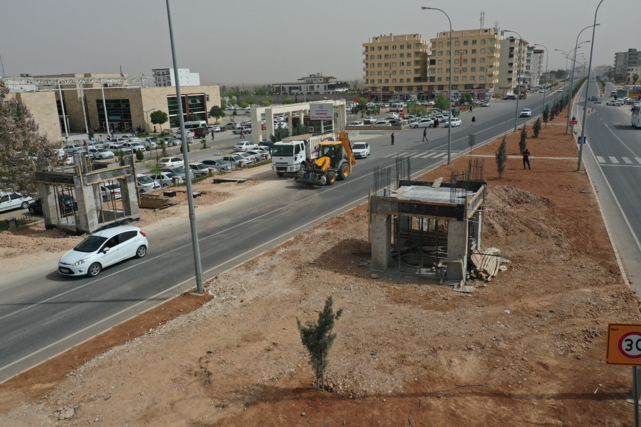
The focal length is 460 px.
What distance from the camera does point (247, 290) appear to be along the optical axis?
15.1m

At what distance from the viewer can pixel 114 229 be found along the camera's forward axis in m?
18.2

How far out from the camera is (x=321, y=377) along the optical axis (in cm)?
923

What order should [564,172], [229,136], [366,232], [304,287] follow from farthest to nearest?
[229,136]
[564,172]
[366,232]
[304,287]

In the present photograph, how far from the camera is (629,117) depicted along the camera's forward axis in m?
68.5

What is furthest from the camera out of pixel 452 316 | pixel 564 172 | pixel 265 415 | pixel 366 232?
pixel 564 172

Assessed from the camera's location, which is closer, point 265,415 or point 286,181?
point 265,415

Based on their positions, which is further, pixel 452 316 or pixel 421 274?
pixel 421 274

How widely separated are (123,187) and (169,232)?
3.77 metres

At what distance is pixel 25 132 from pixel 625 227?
29.2 meters

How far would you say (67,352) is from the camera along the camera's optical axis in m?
11.8

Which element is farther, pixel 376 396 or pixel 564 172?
pixel 564 172

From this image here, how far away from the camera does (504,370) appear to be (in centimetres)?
969

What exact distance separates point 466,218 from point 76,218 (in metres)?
18.7

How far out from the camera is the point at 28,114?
25.0 meters

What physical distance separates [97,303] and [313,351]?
9.06 m

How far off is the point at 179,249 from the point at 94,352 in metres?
8.36

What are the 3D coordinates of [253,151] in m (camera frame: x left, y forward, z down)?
(6.26, 43.06, -5.84)

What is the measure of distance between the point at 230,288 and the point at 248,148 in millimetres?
31932

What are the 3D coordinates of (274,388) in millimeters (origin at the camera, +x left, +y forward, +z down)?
(954, 9445, 3588)

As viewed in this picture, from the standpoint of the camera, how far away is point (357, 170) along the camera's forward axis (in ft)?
120

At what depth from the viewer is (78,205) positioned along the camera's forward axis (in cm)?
2128

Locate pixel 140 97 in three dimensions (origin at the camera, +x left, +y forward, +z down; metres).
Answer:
(28.60, 73.00, -18.48)
